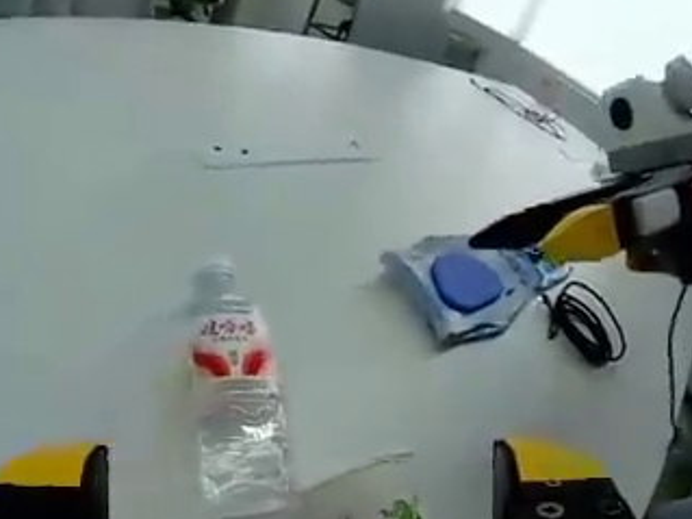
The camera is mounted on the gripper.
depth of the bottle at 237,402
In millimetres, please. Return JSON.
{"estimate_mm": 232}
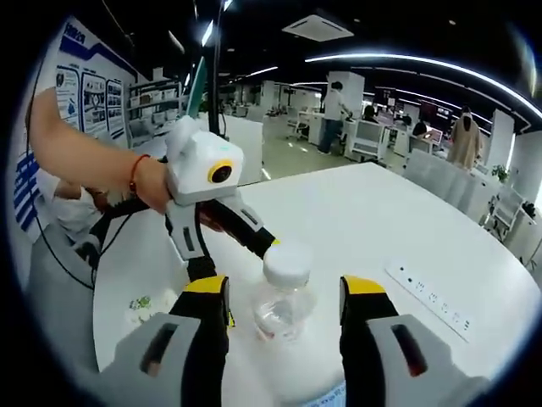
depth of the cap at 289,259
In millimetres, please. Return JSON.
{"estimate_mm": 108}
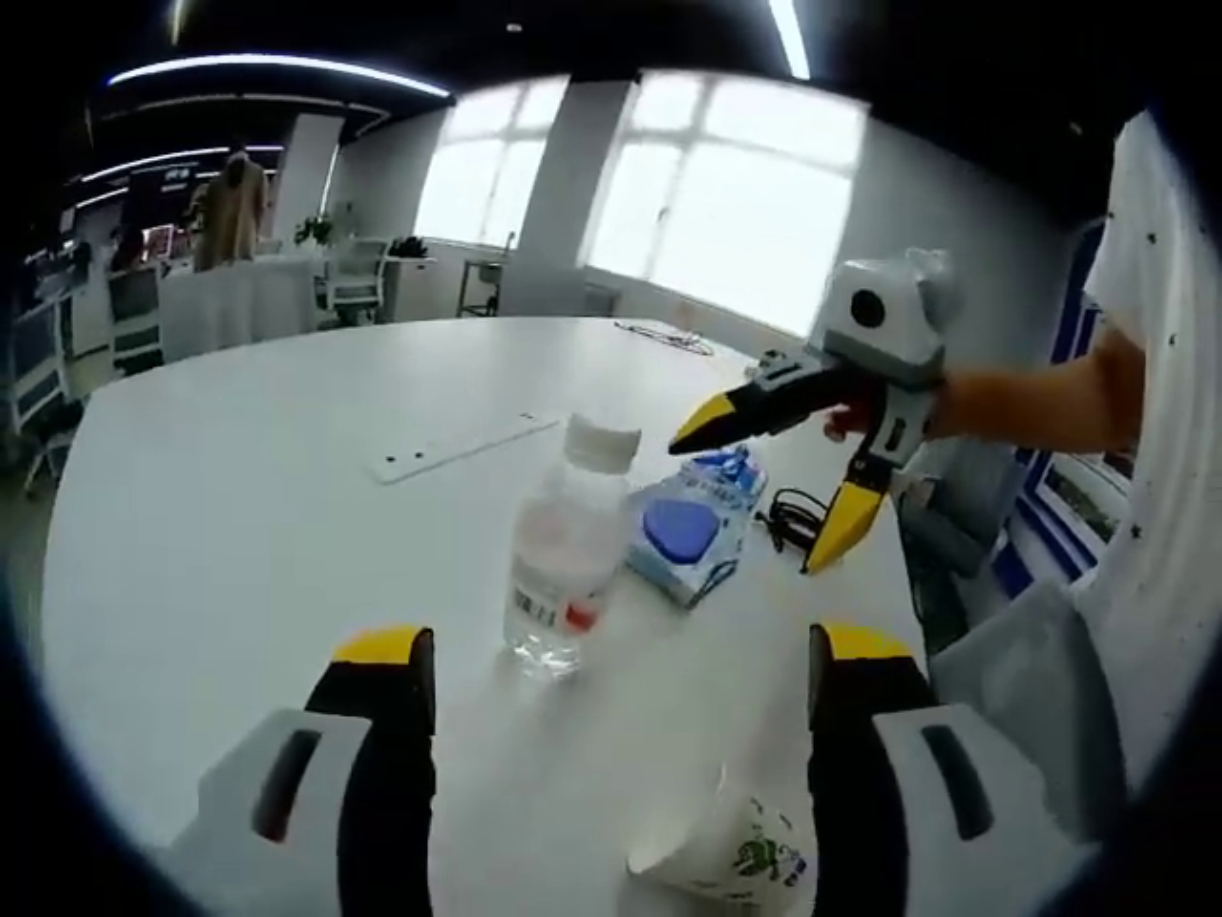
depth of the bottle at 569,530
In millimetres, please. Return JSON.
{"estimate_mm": 176}
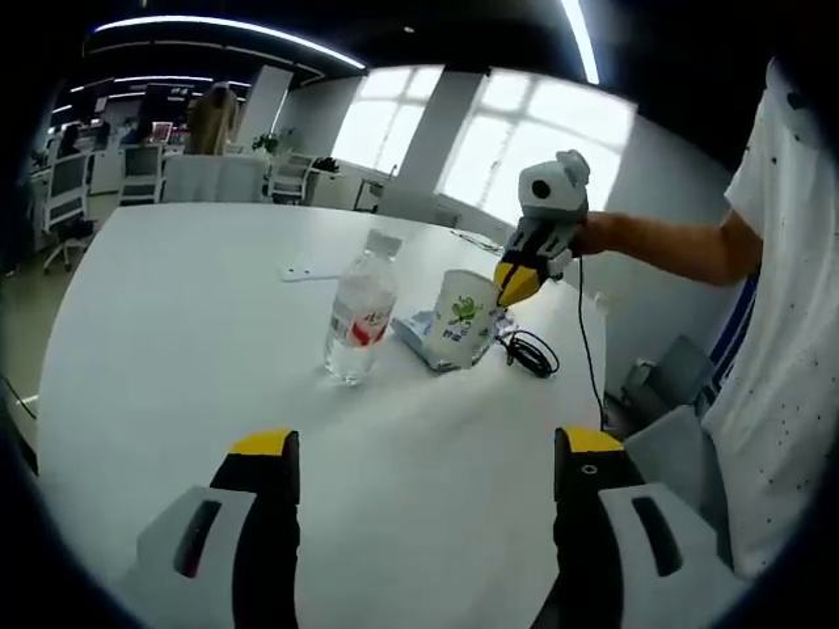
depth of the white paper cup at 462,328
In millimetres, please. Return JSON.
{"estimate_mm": 250}
